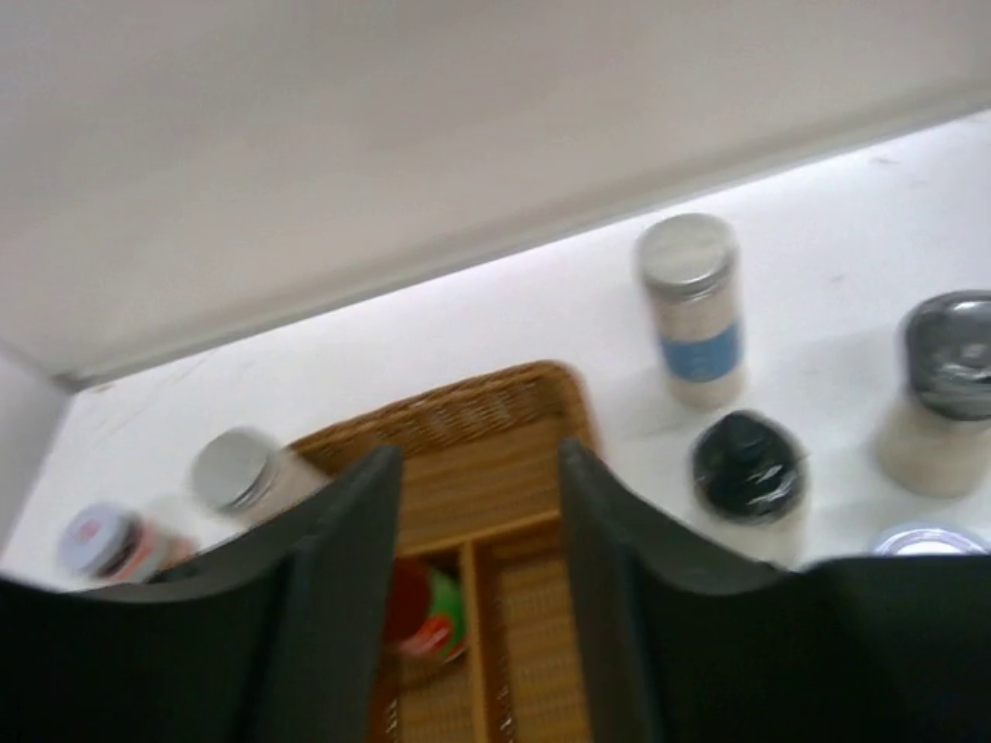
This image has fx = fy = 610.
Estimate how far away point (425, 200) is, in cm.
61.4
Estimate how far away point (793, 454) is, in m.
0.315
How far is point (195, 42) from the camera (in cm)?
46.9
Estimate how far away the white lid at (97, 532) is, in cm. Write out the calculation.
Physical size: about 6.0 cm
Edge pixels: (72, 569), (117, 506)
Apparent size = sqrt((117 - 72)^2 + (569 - 506)^2) = 77 px
Distance = focal length * physical size / apparent size = 610 * 6.0 / 77 = 47.5 cm
